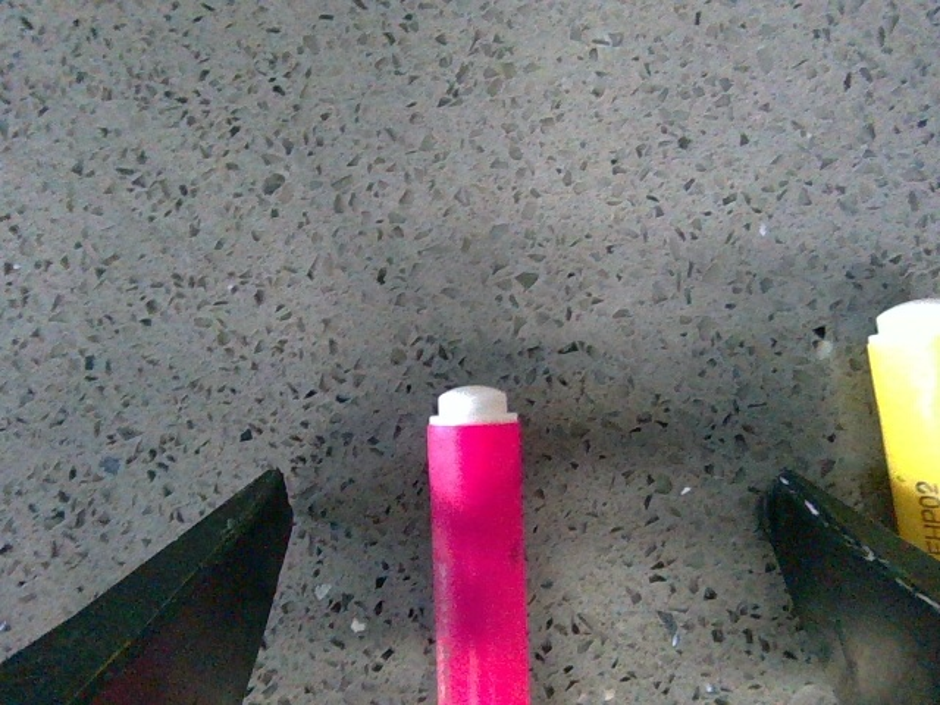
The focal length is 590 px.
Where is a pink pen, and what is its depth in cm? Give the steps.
Location: (475, 448)
Edge pixels: (434, 547), (523, 544)
Span in the image = sqrt((523 - 434)**2 + (547 - 544)**2) = 89 px
True span ~ 1.4 cm
Depth = focal length * true span / span in the image = 590 * 1.4 / 89 = 9.3 cm
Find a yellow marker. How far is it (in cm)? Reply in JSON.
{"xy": [905, 345], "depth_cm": 9.4}
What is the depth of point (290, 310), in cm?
10.9
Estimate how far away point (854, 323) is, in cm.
10.3
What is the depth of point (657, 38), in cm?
11.0
